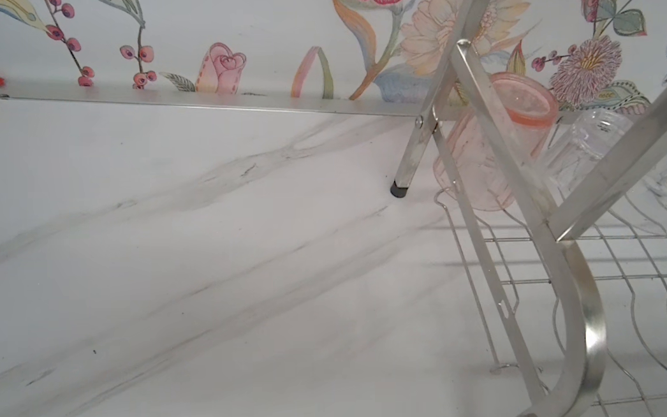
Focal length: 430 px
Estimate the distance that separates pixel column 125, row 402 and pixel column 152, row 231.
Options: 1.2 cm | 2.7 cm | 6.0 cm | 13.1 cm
13.1 cm
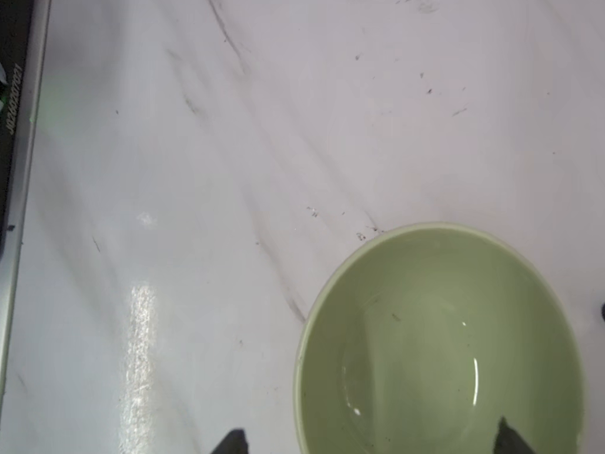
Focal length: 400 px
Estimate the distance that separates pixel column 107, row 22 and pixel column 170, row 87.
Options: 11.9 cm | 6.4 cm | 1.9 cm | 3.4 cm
6.4 cm
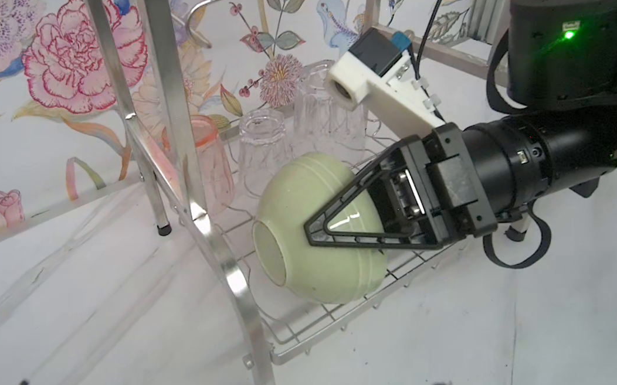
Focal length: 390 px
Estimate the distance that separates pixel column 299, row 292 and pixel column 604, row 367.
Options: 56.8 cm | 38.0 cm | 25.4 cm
25.4 cm
